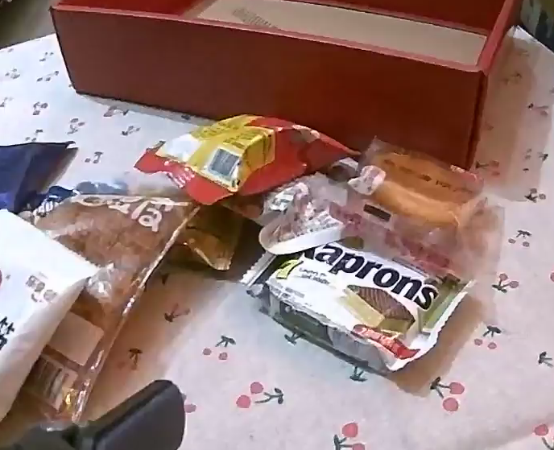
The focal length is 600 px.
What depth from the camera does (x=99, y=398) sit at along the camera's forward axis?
0.243 meters

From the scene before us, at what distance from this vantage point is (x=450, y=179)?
271 mm

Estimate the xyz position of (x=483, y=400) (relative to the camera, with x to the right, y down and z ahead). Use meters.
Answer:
(0.082, 0.071, 0.224)

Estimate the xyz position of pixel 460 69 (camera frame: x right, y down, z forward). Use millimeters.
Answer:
(87, -77, 276)

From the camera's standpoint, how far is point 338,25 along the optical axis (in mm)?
450

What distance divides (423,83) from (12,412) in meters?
0.247

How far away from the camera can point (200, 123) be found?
0.374 m

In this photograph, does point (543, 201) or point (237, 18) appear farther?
point (237, 18)

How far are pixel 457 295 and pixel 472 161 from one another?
101mm

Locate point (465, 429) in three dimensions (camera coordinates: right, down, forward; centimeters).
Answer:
(7.2, 8.0, 21.6)

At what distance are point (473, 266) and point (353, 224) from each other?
6.4 centimetres

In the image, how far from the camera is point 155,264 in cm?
25.3

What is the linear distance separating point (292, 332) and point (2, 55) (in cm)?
37.7

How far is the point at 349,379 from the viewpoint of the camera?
0.783ft

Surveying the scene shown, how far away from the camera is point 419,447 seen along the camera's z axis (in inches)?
8.41

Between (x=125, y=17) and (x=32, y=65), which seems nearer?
(x=125, y=17)

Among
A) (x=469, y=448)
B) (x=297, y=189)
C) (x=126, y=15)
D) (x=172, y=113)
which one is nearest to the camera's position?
(x=469, y=448)

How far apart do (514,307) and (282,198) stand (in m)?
0.118

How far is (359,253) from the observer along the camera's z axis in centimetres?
26.4

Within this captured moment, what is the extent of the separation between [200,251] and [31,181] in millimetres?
121

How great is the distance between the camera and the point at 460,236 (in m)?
0.255

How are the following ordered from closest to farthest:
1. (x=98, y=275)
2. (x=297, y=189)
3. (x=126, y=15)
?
(x=98, y=275) → (x=297, y=189) → (x=126, y=15)

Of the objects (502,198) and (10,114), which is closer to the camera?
(502,198)
